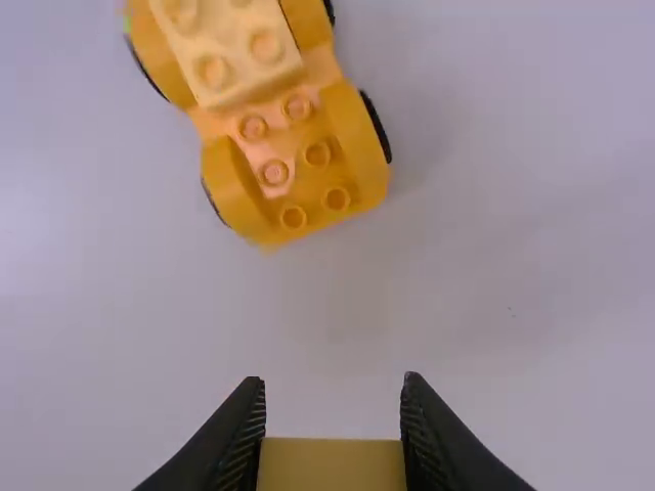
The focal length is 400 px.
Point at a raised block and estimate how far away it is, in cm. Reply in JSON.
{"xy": [227, 46], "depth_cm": 10.2}
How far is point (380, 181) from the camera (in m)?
0.129
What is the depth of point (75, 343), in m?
0.173
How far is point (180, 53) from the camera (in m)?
0.103
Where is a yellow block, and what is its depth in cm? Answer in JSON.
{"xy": [331, 465], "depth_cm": 8.4}
